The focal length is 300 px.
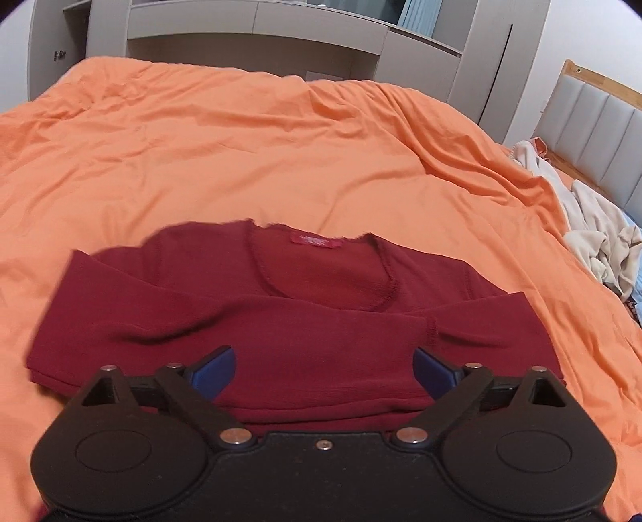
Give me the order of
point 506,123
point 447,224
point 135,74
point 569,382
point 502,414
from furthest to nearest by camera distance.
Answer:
1. point 506,123
2. point 135,74
3. point 447,224
4. point 569,382
5. point 502,414

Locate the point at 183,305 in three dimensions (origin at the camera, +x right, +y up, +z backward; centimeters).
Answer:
(-12.5, -2.5, -24.5)

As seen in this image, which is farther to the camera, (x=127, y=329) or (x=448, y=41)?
(x=448, y=41)

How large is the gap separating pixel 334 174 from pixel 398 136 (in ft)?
0.980

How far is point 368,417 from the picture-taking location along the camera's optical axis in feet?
0.666

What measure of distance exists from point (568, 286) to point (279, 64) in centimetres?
174.0

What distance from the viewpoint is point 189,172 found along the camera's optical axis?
41.9 cm

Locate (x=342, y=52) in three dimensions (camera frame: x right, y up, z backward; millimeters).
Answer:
(98, 1272, -1351)

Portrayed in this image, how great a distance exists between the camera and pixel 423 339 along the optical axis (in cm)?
26.0

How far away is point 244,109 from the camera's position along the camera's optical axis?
620 millimetres

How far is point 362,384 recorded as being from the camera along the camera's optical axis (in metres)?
0.223

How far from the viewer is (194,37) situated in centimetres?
113.4

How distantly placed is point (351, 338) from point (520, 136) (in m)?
2.105

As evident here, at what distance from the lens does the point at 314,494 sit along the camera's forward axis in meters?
0.044

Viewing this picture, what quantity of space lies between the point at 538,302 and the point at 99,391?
1.589 ft

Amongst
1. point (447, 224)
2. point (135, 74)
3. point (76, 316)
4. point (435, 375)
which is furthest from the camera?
point (135, 74)

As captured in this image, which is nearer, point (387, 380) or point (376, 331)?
point (387, 380)

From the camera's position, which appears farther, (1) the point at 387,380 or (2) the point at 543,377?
(1) the point at 387,380

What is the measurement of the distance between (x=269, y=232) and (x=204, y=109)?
19.81 inches

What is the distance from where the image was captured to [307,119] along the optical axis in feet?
2.079

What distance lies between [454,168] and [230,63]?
1448 millimetres

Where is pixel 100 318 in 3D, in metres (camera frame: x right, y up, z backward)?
(-0.195, -0.035, -0.205)

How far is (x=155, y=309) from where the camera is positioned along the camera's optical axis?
0.775 feet
